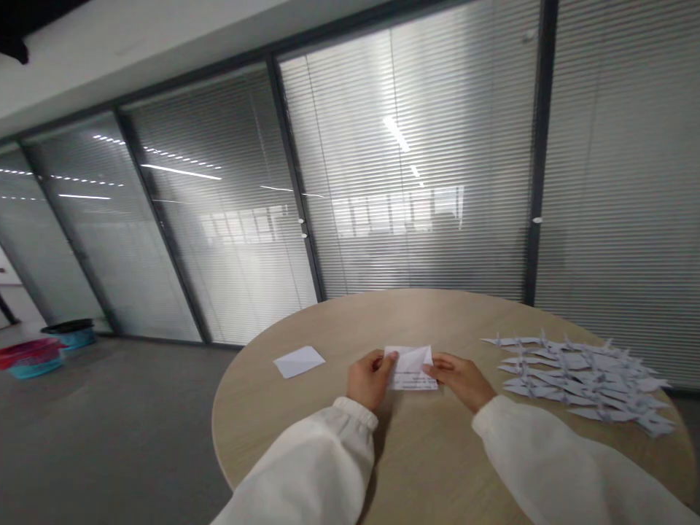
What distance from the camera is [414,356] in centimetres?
39.2

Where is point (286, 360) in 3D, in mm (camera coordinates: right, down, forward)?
(-139, 290, 533)

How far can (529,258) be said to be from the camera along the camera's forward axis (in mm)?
990

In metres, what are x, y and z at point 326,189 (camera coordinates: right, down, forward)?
(-0.118, -0.517, 1.260)

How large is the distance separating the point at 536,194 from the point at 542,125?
1.050 ft

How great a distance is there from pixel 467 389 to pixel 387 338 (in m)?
0.294

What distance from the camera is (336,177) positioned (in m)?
1.190

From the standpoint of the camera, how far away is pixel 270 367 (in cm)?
51.5

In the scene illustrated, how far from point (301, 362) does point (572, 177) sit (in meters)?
1.294

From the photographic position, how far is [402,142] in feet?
3.503

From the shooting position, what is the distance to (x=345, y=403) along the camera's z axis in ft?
1.045

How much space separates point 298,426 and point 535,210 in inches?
47.22

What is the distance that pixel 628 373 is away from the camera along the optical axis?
357mm

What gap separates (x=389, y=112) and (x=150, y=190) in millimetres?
1695

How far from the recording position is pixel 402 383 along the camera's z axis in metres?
0.369

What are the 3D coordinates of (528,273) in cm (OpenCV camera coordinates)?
(81.8, 6.8, 99.8)

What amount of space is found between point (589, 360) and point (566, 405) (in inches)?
6.17

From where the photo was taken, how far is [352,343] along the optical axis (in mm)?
583
